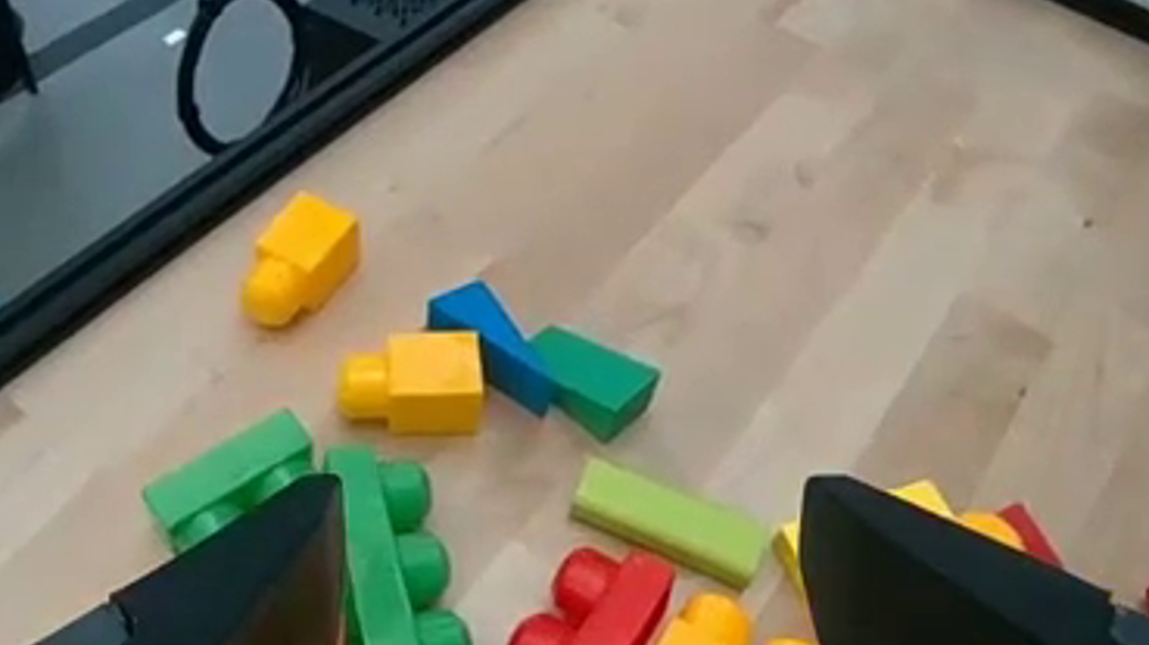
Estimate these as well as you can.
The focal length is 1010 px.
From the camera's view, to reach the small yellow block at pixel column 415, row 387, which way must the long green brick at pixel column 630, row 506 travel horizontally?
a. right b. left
b.
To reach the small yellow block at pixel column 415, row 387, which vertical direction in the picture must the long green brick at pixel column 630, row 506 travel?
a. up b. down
a.
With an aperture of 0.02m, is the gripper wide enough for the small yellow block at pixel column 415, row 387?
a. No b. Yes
a.
